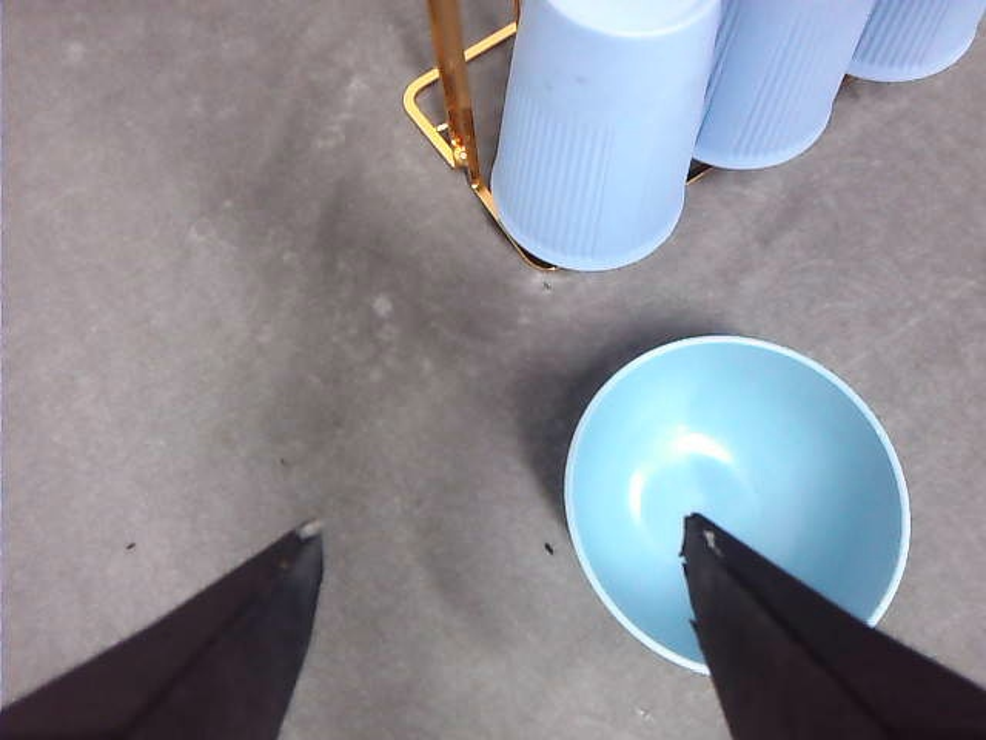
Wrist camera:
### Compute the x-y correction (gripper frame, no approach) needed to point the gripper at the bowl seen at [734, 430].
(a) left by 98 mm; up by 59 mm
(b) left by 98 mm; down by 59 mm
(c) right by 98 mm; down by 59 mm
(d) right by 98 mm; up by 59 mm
c

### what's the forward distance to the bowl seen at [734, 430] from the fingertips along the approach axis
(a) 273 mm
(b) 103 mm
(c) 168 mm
c

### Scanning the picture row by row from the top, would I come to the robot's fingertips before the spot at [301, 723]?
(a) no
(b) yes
b

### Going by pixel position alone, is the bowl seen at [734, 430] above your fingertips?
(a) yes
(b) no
a

